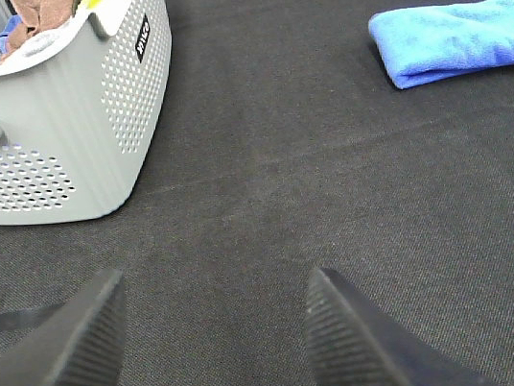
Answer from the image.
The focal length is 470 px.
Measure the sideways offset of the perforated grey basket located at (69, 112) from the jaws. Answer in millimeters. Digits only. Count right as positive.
-99
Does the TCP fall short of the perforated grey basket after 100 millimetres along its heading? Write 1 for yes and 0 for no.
1
